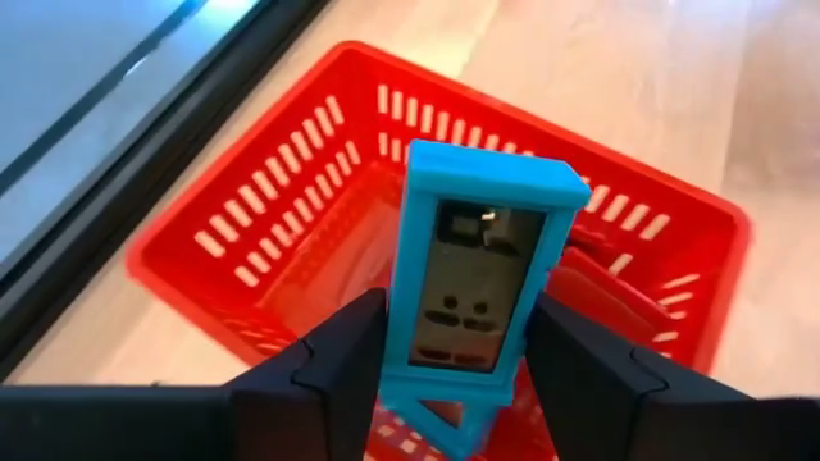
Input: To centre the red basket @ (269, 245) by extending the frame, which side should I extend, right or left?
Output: Left
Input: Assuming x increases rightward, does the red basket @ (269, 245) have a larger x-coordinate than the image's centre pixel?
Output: No
